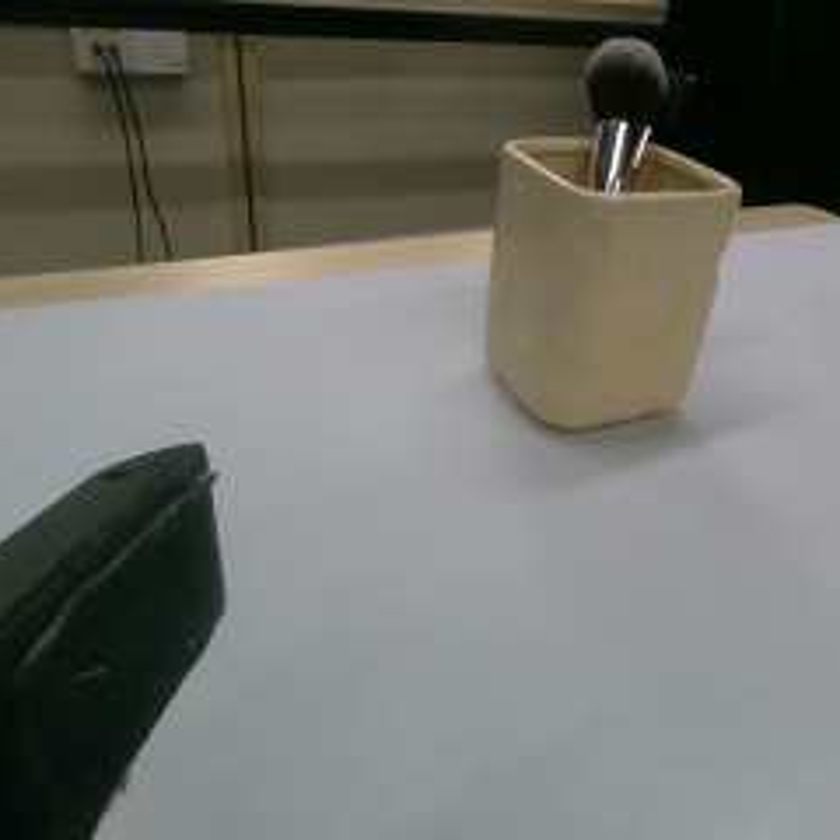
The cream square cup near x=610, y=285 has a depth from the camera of 0.294 m.
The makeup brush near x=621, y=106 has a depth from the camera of 0.330 m.
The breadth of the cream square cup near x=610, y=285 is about 0.095 m.
